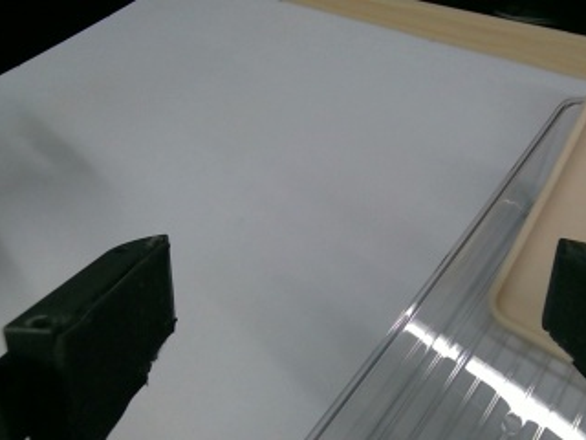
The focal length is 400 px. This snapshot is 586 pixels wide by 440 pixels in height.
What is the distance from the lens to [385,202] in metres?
0.254

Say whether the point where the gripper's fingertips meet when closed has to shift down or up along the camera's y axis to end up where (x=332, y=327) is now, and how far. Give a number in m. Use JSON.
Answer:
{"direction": "down", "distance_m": 0.052}

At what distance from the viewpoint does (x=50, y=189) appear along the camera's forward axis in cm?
34.3

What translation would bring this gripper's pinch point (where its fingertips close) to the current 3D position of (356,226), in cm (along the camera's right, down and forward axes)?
(2.4, -0.2, 13.7)

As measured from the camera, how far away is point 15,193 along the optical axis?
350 millimetres

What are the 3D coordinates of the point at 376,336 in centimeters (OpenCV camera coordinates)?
(4.4, 6.1, 20.7)

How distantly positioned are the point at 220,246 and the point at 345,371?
114mm

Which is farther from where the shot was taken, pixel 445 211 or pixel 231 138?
pixel 231 138

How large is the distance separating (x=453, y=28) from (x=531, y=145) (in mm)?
156

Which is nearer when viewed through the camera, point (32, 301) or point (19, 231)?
point (32, 301)

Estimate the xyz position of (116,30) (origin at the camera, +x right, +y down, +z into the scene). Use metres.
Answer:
(-0.214, -0.231, 0.496)

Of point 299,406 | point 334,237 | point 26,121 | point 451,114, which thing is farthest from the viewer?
point 26,121

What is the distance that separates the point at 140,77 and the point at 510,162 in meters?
0.358

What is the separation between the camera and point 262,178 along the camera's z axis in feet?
0.958

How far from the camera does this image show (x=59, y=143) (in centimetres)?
37.9

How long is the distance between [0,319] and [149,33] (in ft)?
1.133

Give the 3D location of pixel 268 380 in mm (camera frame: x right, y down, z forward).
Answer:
(-12, 83, 207)

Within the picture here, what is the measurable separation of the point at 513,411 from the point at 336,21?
0.366 metres

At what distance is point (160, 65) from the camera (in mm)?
422

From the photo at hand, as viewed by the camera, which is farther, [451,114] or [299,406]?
[451,114]

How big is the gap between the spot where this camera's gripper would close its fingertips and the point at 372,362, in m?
0.112

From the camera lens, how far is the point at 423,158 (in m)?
0.267

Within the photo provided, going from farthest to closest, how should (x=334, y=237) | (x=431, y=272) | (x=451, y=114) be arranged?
(x=451, y=114), (x=334, y=237), (x=431, y=272)

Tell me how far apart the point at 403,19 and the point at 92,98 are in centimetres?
31.8

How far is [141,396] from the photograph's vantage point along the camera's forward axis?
21.8cm

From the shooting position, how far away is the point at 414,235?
0.771ft

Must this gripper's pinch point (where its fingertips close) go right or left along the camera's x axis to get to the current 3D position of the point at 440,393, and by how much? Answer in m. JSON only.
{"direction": "right", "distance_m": 0.053}
